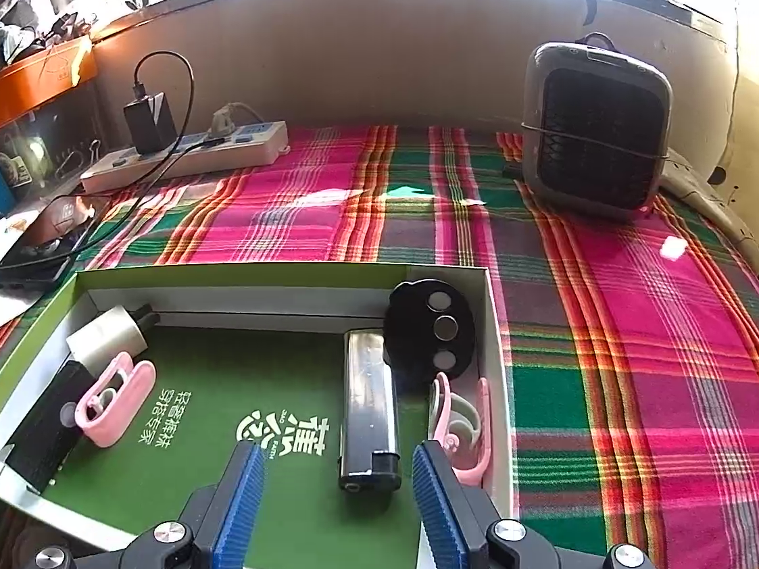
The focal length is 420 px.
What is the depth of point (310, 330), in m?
0.21
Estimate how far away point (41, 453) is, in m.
0.15
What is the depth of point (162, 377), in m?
0.20
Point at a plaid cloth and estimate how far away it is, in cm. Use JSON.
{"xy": [673, 426], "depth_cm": 14.8}
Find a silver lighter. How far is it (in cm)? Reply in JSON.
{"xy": [369, 465], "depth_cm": 14.6}
